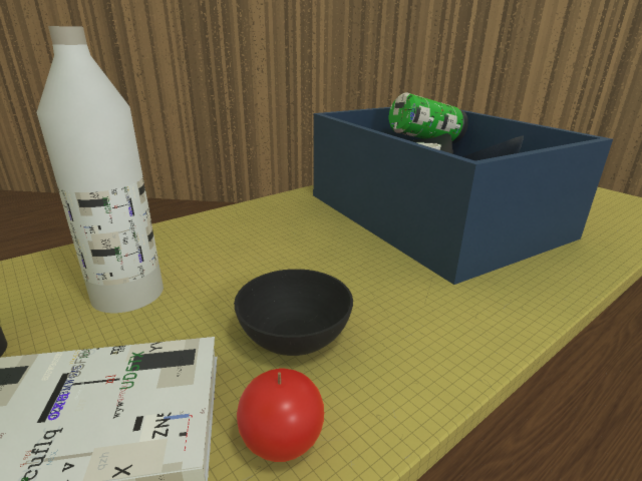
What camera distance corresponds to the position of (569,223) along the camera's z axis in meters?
0.666

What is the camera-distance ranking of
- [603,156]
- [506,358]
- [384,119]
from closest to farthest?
1. [506,358]
2. [603,156]
3. [384,119]

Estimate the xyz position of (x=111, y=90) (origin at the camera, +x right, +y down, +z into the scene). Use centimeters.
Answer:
(-21.7, -15.6, 43.0)

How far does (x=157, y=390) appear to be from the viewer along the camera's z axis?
1.184ft

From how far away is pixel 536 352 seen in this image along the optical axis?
1.479ft

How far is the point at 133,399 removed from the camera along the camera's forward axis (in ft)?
1.153

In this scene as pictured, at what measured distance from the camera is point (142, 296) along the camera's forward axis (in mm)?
512

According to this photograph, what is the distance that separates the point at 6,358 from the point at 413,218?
0.510m

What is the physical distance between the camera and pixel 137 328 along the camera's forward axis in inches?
18.87

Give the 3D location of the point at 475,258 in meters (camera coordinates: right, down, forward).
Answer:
(0.214, 0.024, 0.572)

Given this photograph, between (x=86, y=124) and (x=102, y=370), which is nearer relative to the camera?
(x=102, y=370)

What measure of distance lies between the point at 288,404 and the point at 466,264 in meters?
0.354

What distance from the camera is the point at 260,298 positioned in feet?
1.597

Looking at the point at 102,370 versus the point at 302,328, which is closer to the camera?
the point at 102,370

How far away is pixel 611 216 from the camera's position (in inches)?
31.34

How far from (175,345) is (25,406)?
126 mm

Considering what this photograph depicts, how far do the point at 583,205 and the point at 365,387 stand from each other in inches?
19.76
